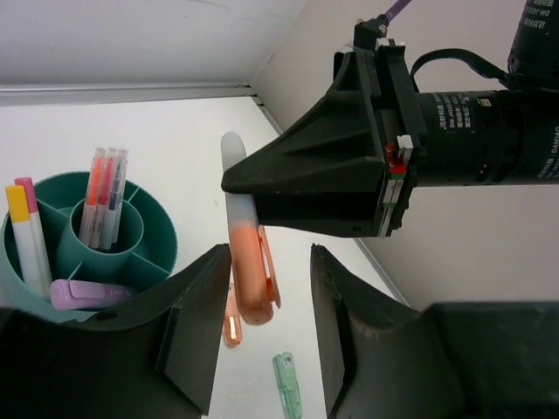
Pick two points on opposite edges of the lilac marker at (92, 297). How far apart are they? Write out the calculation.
Physical size: about 2.3 cm
Opposite edges: (92, 282), (92, 309)
Apparent size = 309 - 282 = 27 px
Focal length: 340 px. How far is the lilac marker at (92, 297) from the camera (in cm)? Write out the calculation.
Distance from the camera = focal length * physical size / apparent size = 340 * 2.3 / 27 = 29.0 cm
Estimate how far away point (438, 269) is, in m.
0.771
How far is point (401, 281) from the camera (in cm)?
83.2
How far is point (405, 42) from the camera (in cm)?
67.4
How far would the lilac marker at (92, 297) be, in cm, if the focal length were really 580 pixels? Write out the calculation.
Distance from the camera = focal length * physical size / apparent size = 580 * 2.3 / 27 = 49.4 cm
